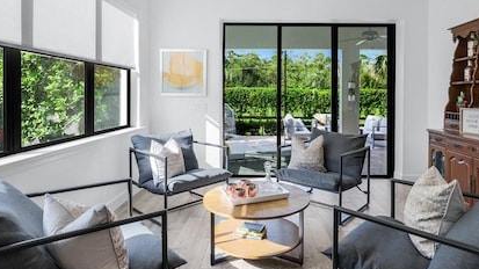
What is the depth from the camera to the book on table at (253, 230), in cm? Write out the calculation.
Opposite edges: (236, 229), (266, 232)
Actual size parallel to the image plane ≈ 23.0 cm
Apparent size = √((266 - 236)² + (232 - 229)²) = 30 px
Focal length ≈ 330 px
Distance = focal length · actual size / apparent size = 330 · 23.0 / 30 = 253.0 cm
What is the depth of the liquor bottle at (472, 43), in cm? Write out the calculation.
Opposite edges: (473, 31), (470, 57)
Actual size parallel to the image plane ≈ 26.5 cm
Apparent size = √((473 - 470)² + (57 - 31)²) = 26 px
Distance = focal length · actual size / apparent size = 330 · 26.5 / 26 = 336.3 cm
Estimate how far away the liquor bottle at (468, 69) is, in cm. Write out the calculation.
Opposite edges: (469, 59), (467, 81)
Actual size parallel to the image plane ≈ 23.7 cm
Apparent size = √((469 - 467)² + (81 - 59)²) = 22 px
Distance = focal length · actual size / apparent size = 330 · 23.7 / 22 = 355.5 cm
